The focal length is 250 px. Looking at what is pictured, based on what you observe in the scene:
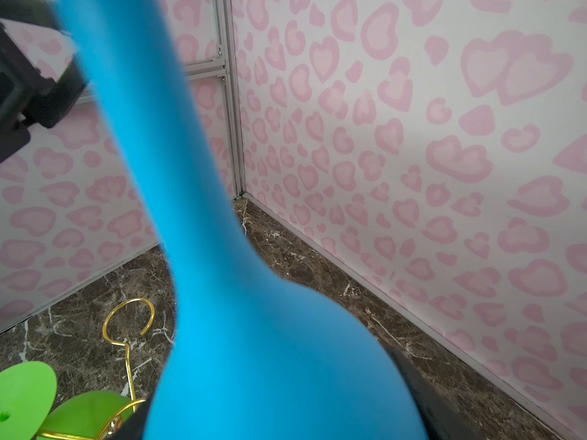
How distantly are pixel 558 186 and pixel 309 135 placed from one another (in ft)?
1.487

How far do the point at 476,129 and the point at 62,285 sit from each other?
97.6 centimetres

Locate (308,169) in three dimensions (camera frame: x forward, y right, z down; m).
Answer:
(0.668, 0.041, -0.128)

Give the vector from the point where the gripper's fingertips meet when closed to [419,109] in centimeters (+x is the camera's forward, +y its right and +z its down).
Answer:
(33.6, 22.0, -23.0)

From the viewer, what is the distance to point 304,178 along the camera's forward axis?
2.277ft

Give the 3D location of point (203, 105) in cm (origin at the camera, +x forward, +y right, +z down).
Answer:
(69.4, -25.4, -30.2)

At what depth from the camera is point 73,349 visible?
1.689 feet

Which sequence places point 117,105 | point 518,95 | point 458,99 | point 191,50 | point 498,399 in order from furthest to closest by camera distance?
point 191,50, point 498,399, point 458,99, point 518,95, point 117,105

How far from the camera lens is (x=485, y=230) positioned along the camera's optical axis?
17.33 inches

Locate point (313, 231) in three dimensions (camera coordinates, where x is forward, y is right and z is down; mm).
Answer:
(766, 62, 33)

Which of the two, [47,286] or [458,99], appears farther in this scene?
[47,286]

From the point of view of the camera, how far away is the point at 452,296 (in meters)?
0.540

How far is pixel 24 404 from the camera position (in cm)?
20.6

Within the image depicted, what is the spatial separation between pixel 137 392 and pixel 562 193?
519 mm

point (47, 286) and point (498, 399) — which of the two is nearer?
point (498, 399)

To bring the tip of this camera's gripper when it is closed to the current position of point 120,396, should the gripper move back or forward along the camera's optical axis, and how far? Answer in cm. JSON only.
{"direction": "back", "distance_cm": 2.6}

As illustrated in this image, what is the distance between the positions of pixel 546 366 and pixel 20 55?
76.3 centimetres

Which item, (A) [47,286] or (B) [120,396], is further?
(A) [47,286]

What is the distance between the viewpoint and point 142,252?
0.698 m

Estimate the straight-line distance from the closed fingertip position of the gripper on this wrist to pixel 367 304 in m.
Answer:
0.590

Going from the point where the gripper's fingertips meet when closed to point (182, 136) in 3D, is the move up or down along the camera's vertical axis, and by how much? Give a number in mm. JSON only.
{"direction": "up", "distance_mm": 64}

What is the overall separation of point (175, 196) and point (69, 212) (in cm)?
74.1

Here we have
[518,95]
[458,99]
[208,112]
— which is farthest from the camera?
[208,112]

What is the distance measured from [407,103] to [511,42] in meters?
0.142

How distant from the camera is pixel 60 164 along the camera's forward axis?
1.727 feet

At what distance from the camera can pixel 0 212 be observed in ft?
1.615

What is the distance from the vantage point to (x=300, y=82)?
566 millimetres
